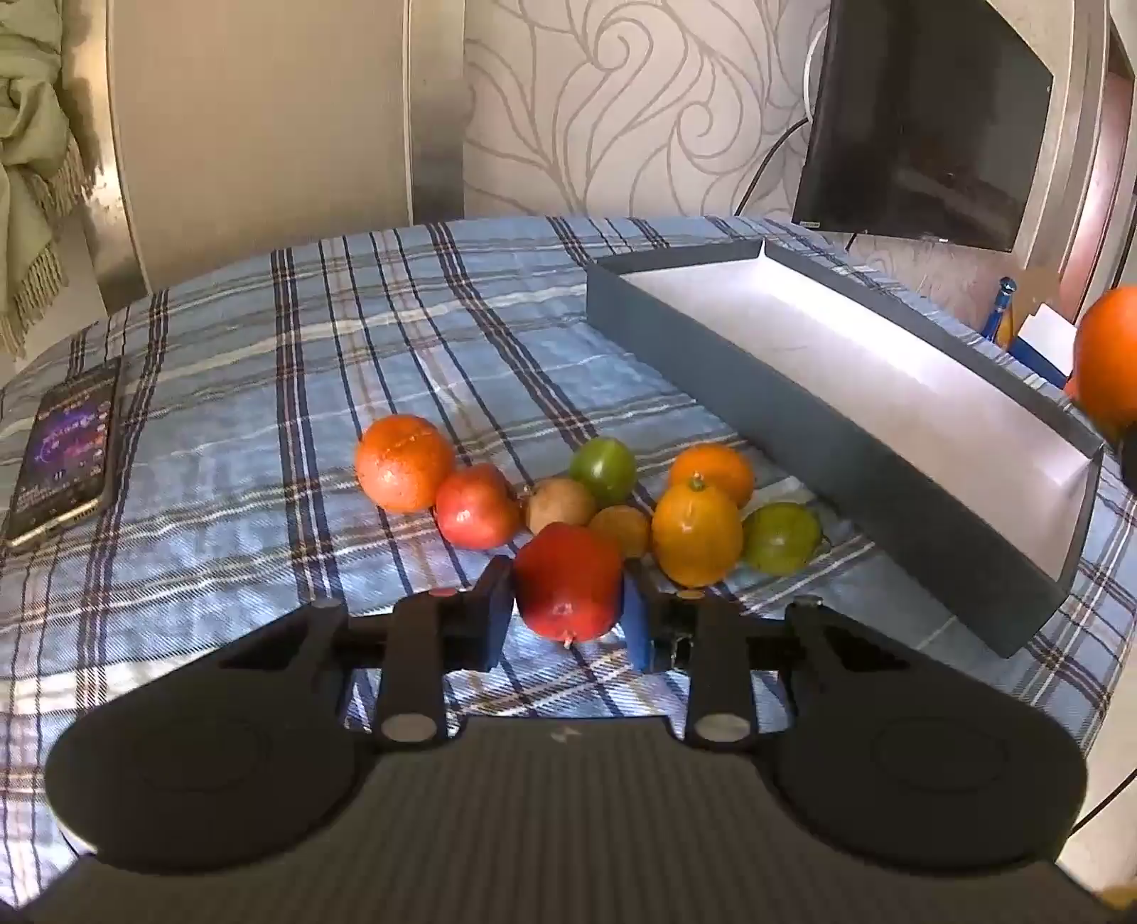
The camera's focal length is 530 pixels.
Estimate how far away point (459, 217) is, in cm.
48.3
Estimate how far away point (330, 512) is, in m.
0.196
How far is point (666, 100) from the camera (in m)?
0.537
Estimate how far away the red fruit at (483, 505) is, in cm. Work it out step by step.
True size ~ 2.8 cm
Edge pixels: (438, 527), (513, 492)
Size in pixels = sqrt((513 - 438)**2 + (527 - 492)**2) = 83 px
Distance from the camera = focal length * true size / size in pixels = 530 * 2.8 / 83 = 17.9 cm
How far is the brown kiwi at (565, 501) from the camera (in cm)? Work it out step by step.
True size ~ 2.5 cm
Edge pixels: (524, 509), (593, 496)
Size in pixels = sqrt((593 - 524)**2 + (509 - 496)**2) = 70 px
Distance from the camera = focal length * true size / size in pixels = 530 * 2.5 / 70 = 18.9 cm
